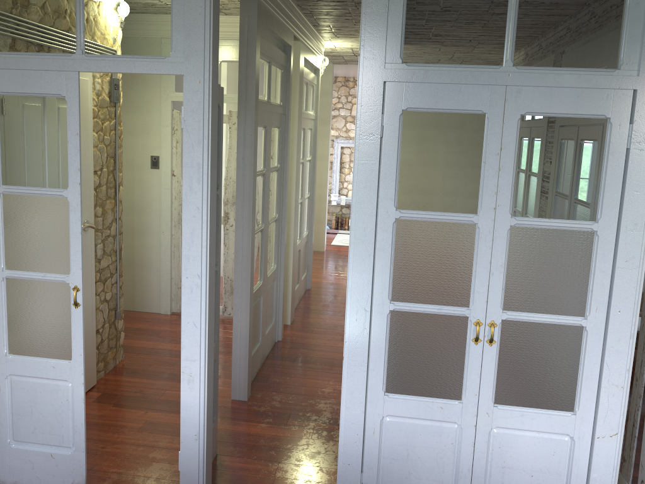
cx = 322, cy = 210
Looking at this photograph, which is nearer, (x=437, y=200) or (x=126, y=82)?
(x=437, y=200)

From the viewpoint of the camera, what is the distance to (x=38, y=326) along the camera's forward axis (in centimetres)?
285

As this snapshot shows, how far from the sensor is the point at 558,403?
255 cm

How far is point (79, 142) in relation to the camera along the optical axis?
267 cm

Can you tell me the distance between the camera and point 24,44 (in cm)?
266

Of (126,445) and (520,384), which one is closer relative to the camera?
(520,384)

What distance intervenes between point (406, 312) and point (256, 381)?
216 centimetres

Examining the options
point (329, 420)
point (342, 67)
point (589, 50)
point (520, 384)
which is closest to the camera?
point (589, 50)

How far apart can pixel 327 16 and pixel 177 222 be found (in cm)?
250

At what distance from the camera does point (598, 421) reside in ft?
8.23

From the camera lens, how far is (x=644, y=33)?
7.46ft

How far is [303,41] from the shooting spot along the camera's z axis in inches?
210

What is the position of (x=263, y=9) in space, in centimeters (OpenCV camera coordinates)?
(-40, -137, 380)

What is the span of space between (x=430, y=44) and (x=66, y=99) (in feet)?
5.62

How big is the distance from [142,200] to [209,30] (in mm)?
3490

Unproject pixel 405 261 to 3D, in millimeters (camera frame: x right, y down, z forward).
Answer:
(382, 231, 2553)

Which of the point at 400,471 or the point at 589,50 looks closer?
the point at 589,50

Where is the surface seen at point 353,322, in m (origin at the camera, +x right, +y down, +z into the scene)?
(0.14, 0.52, 2.60)

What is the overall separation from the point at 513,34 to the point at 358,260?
1.18 m

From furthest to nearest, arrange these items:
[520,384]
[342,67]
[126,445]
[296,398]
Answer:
1. [342,67]
2. [296,398]
3. [126,445]
4. [520,384]

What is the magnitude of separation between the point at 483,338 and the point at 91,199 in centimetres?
283

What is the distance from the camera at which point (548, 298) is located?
2.49 meters

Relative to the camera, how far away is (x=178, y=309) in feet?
19.1
